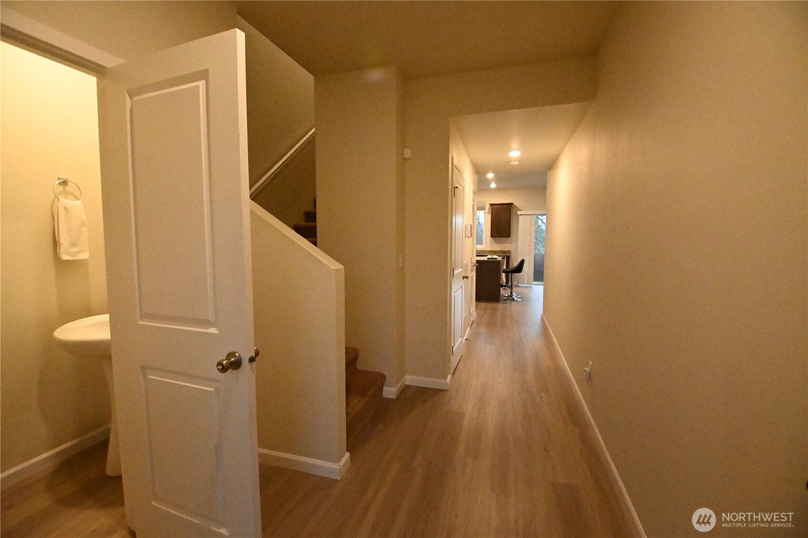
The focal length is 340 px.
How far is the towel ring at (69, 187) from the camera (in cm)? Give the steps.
Opposite edges: (53, 190), (81, 190)
Physical size ≈ 16.9 cm
Size in pixels = 81 − 53 = 28 px
Depth = focal length × physical size ÷ size in pixels = 340 × 16.9 ÷ 28 = 205.2 cm
